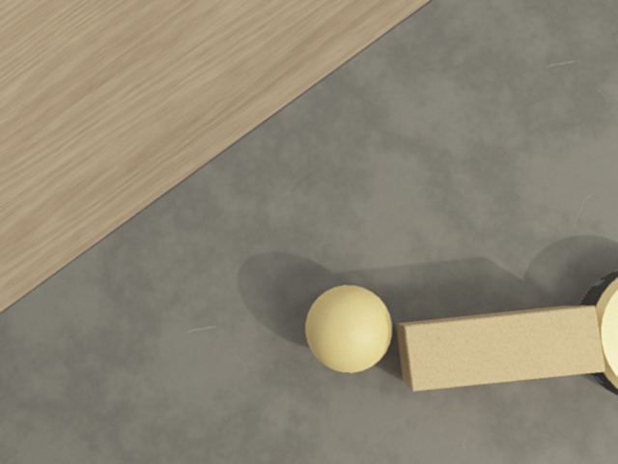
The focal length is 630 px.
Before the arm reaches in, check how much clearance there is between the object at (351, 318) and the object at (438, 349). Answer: 0.5 centimeters.
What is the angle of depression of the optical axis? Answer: 83°.
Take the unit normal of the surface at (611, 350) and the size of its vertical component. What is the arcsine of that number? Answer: 90°.
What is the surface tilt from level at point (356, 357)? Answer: 40°.
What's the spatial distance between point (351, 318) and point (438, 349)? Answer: 5.3 centimeters.
